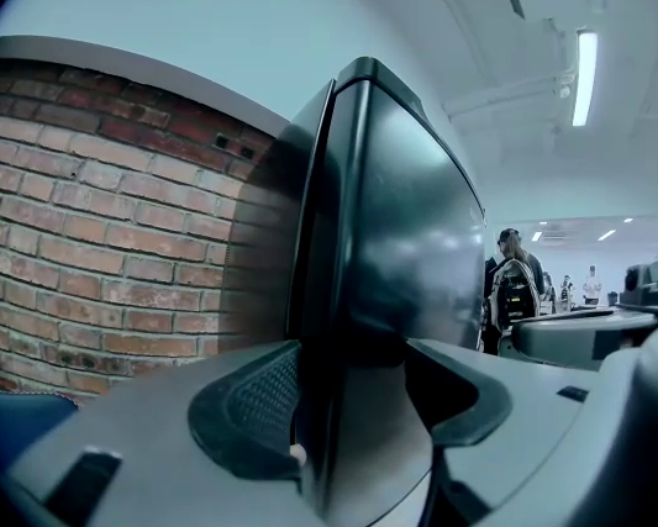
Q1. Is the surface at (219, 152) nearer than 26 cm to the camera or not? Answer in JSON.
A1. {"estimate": false}

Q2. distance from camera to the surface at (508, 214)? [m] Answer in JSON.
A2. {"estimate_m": 2.026}

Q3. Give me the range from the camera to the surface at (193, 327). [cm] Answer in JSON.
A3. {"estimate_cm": 41.2}

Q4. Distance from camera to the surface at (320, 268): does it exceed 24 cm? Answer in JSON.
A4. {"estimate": false}

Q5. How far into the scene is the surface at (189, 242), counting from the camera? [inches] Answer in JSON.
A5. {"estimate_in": 15.9}

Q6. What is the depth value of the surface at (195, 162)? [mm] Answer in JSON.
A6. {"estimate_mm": 388}

